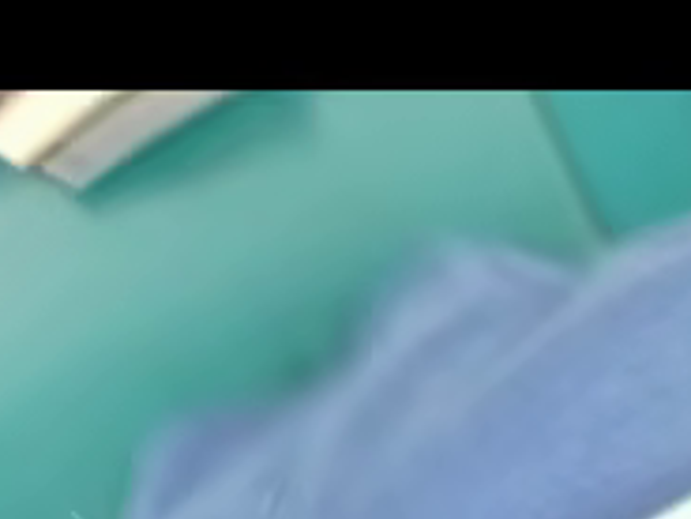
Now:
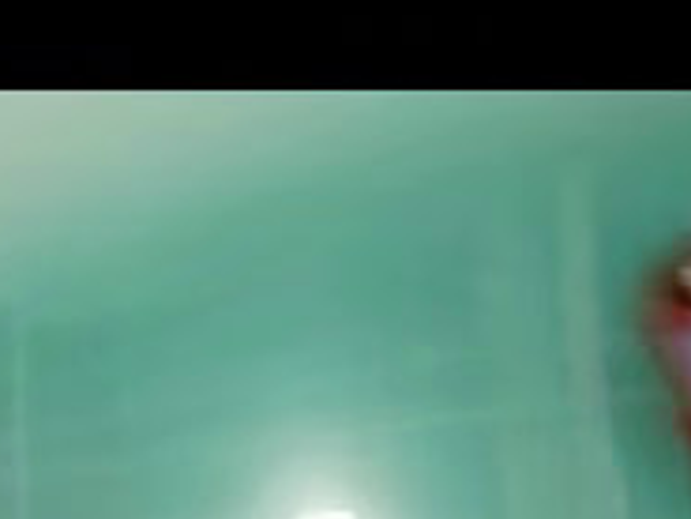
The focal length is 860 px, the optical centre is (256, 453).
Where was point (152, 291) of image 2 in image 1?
out of view
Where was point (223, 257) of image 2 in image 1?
out of view
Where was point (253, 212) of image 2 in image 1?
out of view
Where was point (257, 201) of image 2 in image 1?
out of view
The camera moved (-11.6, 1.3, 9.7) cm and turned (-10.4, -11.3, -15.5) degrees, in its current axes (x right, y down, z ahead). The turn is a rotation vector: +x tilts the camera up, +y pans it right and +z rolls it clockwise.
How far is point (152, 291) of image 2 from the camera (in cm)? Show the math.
Match in image 1: out of view, so can't triangulate
Estimated depth ≈ 51.4 cm
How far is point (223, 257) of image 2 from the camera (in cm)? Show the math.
Match in image 1: out of view, so can't triangulate
Estimated depth ≈ 49.6 cm
